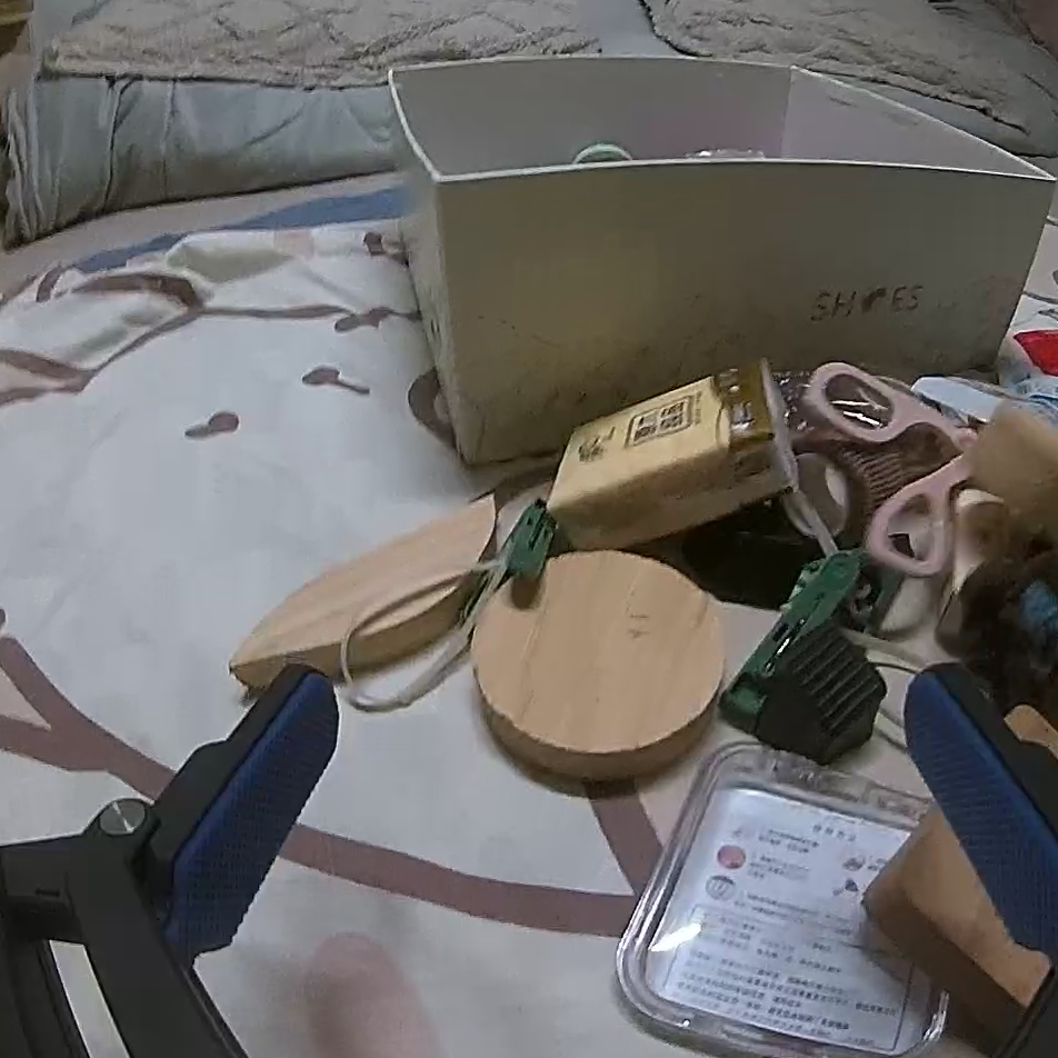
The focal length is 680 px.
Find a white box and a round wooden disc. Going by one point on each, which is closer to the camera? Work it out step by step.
White box: at (877, 239), depth: about 25.6 cm
Round wooden disc: at (599, 680), depth: about 16.5 cm
Comparison: 16.5 < 25.6
Closer to the camera: round wooden disc
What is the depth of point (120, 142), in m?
0.49
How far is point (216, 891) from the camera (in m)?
0.06
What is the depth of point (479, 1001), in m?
0.11
